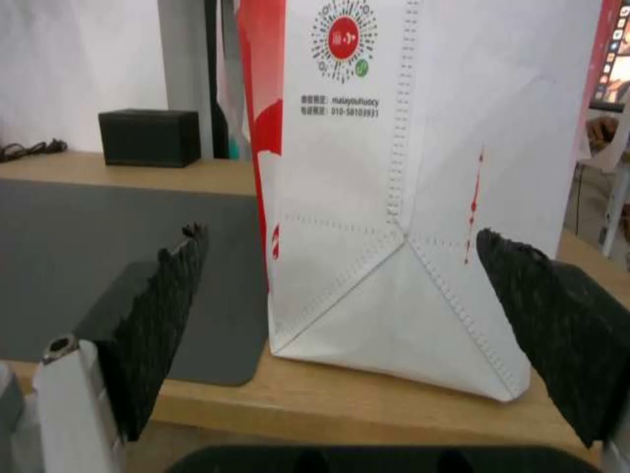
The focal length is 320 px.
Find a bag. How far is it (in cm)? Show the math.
Location: (342, 232)
Opposite edges: (258, 200), (566, 200)
Size in pixels = 566 - 258 = 308 px
True size ~ 21.9 cm
Depth = focal length * true size / size in pixels = 320 * 21.9 / 308 = 22.8 cm
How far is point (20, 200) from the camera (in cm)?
57.6
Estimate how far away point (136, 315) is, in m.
0.079
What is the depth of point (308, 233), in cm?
24.3
